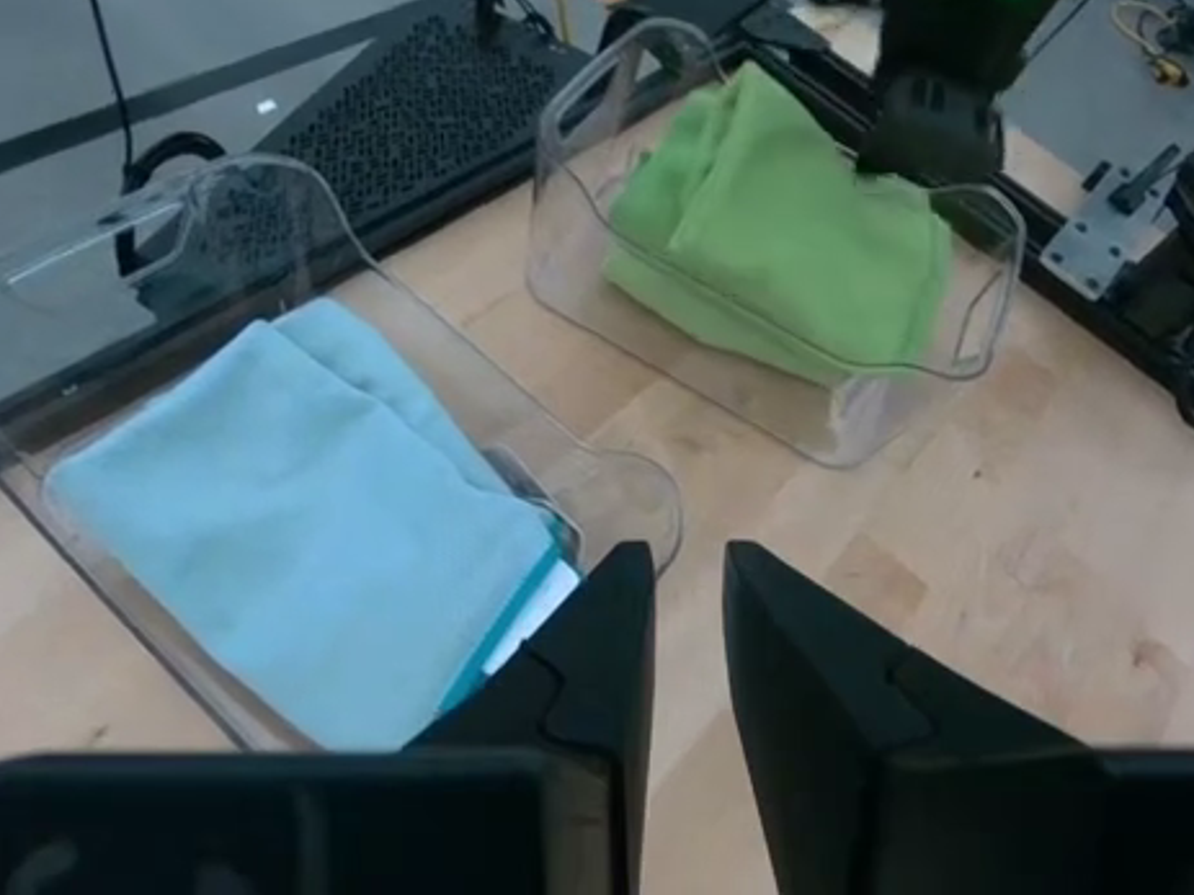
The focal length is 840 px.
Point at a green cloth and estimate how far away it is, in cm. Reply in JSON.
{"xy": [782, 259], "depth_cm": 44.7}
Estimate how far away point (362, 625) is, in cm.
31.3
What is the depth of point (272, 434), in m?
0.345
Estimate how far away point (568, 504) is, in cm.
42.7
